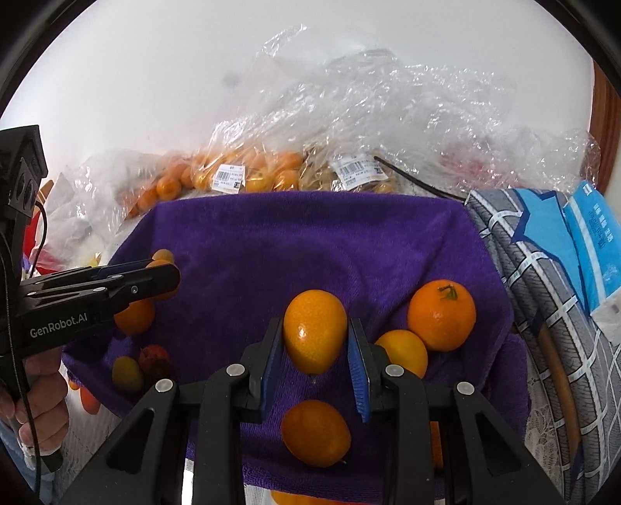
Depth estimate for the point at (375, 269), please.
(1) 87 millimetres
(2) 174 millimetres
(2)
How big is the depth gap between the point at (293, 176) and the point at (510, 271)?
(1) 252 millimetres
(2) 502 millimetres
(3) 127 millimetres
(3)
camera to the point at (384, 410) distance pls
(1) 64 millimetres
(2) 141 millimetres
(1)
Which has the larger depth value, the point at (351, 171) or the point at (224, 274)?
(1) the point at (351, 171)
(2) the point at (224, 274)
(1)
Range to the point at (414, 213)?
(1) 362 millimetres
(2) 258 millimetres
(3) 183 millimetres
(3)
What distance is there between the point at (510, 271) and the point at (375, 269)?
(1) 71 millimetres
(2) 106 millimetres
(2)
Determine the distance from the point at (384, 410) to the point at (414, 213).
(1) 160 millimetres
(2) 1468 millimetres
(3) 335 millimetres
(4) 701 millimetres
(1)
